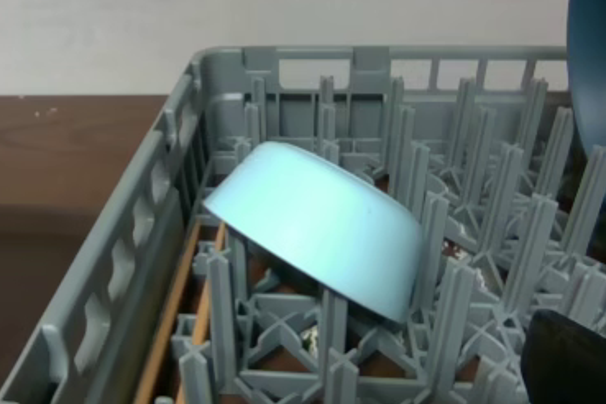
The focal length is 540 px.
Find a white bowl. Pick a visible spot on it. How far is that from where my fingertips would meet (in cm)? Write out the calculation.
Where the fingertips would meet: at (251, 360), depth ~ 9.5 cm
White bowl: at (288, 199), depth ~ 23.6 cm
Ahead = object depth - fingertip depth = 23.6 - 9.5 = 14.1 cm
Right of the fingertips ~ 1.6 cm
Down from the fingertips ~ -1.9 cm
Straight-line distance = sqrt(ahead**2 + right**2 + down**2) = sqrt(14.1**2 + 1.6**2 + (-1.9)**2) = 14.3 cm
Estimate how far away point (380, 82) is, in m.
0.458
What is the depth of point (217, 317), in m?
0.250
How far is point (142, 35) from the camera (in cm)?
59.9
